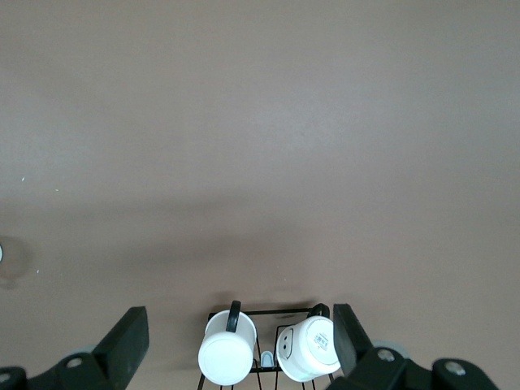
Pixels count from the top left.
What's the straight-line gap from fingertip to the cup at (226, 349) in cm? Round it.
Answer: About 36 centimetres
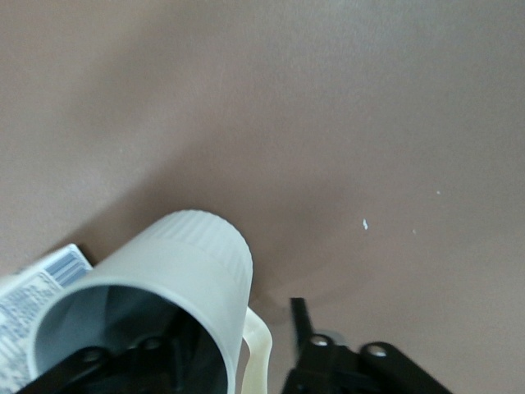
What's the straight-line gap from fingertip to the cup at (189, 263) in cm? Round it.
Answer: About 5 centimetres
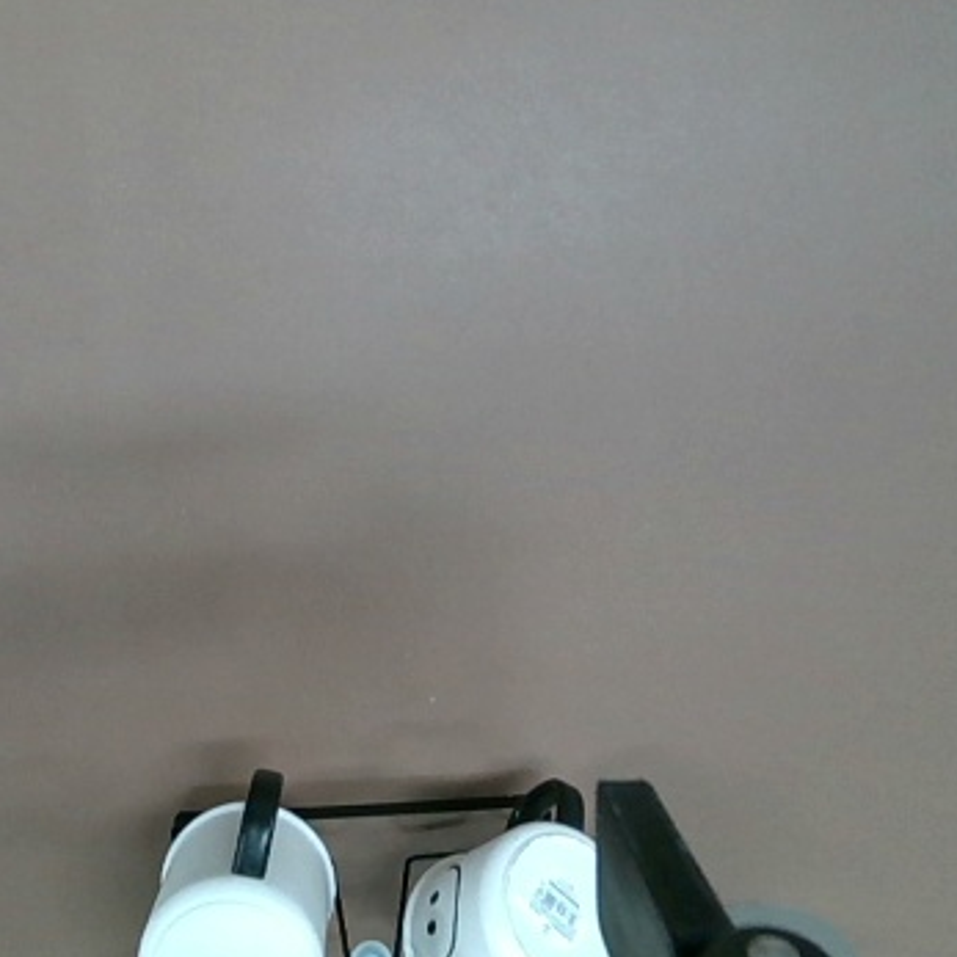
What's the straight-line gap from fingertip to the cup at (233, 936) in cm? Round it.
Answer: About 36 centimetres
